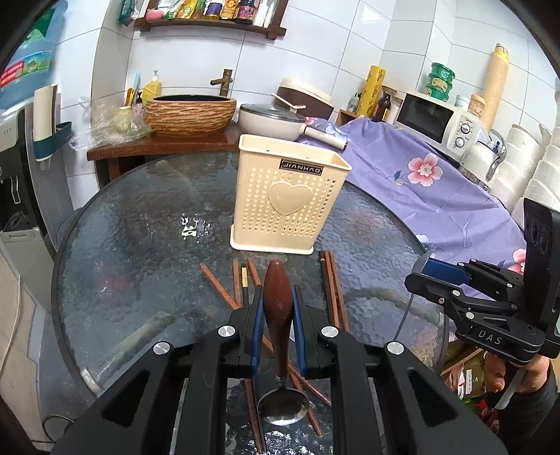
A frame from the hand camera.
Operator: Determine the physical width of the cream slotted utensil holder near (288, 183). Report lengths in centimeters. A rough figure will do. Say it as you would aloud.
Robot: thirteen centimetres
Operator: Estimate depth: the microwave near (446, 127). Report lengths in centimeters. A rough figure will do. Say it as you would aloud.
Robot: sixty-five centimetres
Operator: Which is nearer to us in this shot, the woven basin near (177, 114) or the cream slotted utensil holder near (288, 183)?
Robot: the cream slotted utensil holder
